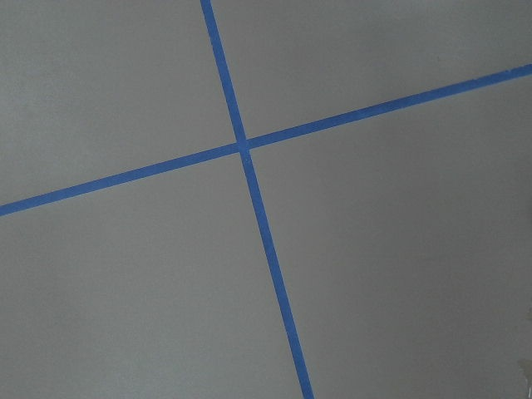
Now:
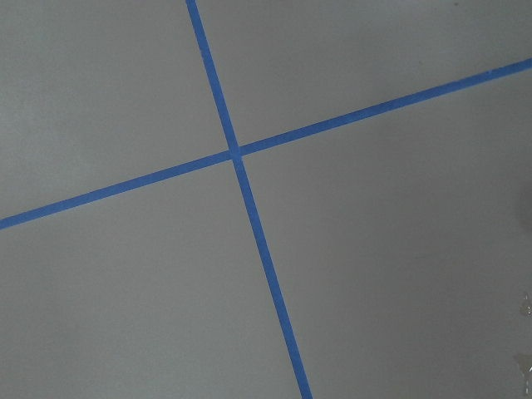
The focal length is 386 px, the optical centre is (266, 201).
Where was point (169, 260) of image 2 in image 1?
[172, 253]
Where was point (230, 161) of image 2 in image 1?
[238, 154]
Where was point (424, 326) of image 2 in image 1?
[429, 328]
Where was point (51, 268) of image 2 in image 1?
[51, 257]
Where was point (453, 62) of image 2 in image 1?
[471, 59]
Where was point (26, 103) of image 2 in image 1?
[27, 86]
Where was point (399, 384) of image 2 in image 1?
[401, 385]
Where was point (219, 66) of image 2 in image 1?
[229, 55]
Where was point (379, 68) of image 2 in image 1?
[395, 63]
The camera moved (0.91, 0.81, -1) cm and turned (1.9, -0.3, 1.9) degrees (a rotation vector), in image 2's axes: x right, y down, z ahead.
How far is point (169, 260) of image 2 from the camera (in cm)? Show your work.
Same point in image 1: (172, 253)
Lens distortion: small
With the camera's turn undone = (172, 253) rotated by (-1.9, 0.3, -1.9) degrees = (176, 269)
Disparity in y = 269 − 260 = 9 px, too small to triangulate
Depth by eye ≈ 39.6 cm
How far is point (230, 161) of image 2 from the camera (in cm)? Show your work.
Same point in image 1: (238, 154)
Lens distortion: small
With the camera's turn undone = (238, 154) rotated by (-1.9, 0.3, -1.9) degrees = (239, 168)
Disparity in x = 239 − 230 = 9 px, too small to triangulate
Depth by eye ≈ 39.7 cm
